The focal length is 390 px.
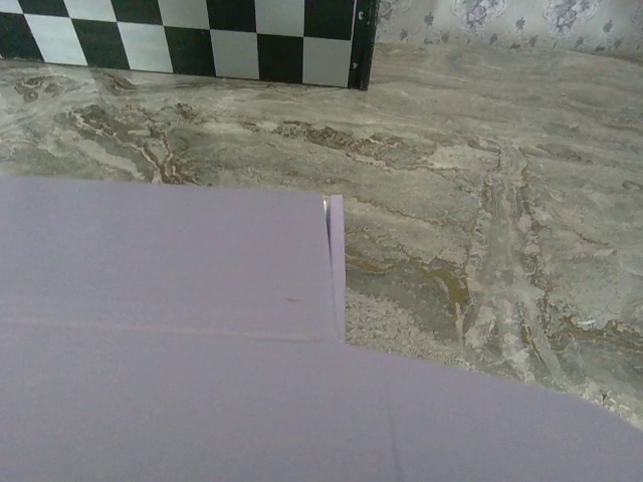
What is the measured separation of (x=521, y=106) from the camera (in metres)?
0.35

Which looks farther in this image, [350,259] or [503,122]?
[503,122]

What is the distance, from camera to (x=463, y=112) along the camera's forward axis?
0.34m

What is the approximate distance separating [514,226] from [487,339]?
88 millimetres

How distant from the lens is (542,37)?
19.35 inches

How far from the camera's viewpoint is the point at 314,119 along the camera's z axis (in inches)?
12.31

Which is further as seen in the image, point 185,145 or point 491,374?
point 185,145

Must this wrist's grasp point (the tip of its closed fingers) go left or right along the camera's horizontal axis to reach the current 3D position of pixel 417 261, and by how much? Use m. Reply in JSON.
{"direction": "right", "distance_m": 0.050}

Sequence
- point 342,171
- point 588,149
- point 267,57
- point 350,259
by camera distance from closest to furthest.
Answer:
1. point 350,259
2. point 342,171
3. point 588,149
4. point 267,57

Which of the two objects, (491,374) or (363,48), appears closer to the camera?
(491,374)

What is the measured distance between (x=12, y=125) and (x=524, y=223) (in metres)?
0.36

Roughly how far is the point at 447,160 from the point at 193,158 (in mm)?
180

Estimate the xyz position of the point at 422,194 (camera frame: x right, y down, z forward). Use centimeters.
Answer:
(6.4, -3.1, 25.4)

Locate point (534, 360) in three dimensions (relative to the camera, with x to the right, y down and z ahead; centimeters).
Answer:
(9.5, 5.4, 17.4)

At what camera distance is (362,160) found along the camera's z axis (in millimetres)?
277

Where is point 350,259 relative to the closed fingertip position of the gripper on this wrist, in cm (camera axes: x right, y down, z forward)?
(1.4, -2.6, 11.8)

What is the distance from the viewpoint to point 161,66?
35.3 cm

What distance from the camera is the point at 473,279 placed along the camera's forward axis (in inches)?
8.11

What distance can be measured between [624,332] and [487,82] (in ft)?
0.92

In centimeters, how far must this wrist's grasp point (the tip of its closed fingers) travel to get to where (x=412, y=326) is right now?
9.9

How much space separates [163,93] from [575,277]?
12.98 inches

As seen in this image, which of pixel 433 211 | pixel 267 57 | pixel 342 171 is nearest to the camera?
pixel 433 211

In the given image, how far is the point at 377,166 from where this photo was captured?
273 mm

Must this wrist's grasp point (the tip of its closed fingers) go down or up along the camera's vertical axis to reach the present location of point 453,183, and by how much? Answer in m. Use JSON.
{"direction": "up", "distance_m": 0.075}

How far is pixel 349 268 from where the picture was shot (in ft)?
0.68

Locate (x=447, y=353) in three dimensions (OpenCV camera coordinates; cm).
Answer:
(5.6, 5.0, 17.5)

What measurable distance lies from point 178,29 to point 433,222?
0.885 feet
